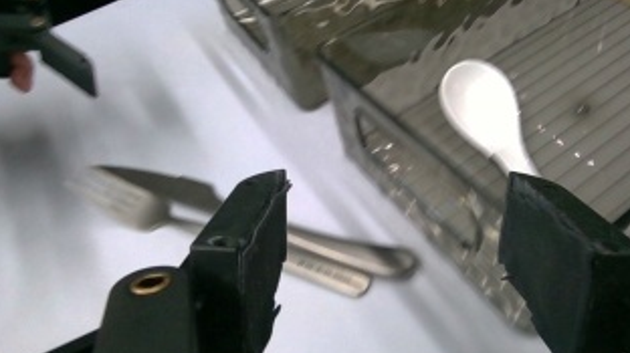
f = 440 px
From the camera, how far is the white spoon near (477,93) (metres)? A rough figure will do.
0.26 m

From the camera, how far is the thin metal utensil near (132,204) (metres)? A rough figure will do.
0.27 m

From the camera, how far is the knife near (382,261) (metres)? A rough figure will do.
0.22 m

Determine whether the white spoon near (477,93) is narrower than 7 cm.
Yes

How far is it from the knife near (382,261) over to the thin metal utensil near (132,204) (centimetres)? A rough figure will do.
16 cm

